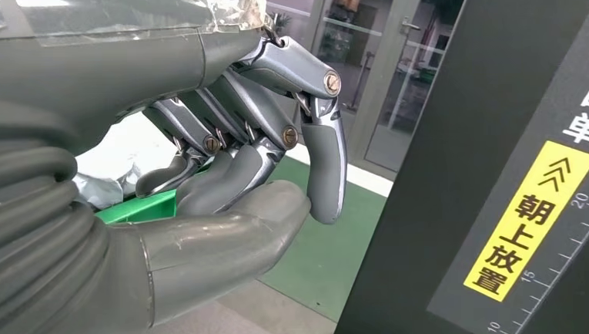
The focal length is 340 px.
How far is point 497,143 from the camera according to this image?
16.0cm

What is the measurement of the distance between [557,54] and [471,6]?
0.04m

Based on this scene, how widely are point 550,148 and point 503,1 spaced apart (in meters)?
0.07

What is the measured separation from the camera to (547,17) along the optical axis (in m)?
0.14

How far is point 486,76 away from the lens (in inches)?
6.05

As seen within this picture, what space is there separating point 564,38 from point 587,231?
91mm

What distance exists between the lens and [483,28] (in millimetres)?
149

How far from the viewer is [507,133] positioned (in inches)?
6.18

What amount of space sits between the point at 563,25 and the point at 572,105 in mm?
35

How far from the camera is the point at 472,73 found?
0.16 m

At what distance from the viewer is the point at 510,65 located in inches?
5.84

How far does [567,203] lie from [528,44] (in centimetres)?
7.8

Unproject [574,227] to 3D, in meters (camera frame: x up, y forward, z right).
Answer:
(-0.030, 0.156, 0.136)

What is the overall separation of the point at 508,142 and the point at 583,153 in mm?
31

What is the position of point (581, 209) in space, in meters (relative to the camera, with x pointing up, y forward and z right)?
(-0.020, 0.153, 0.137)

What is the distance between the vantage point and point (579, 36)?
0.14 m

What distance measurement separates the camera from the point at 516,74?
0.15 m

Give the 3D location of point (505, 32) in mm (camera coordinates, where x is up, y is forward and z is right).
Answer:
(61, 146, 96)
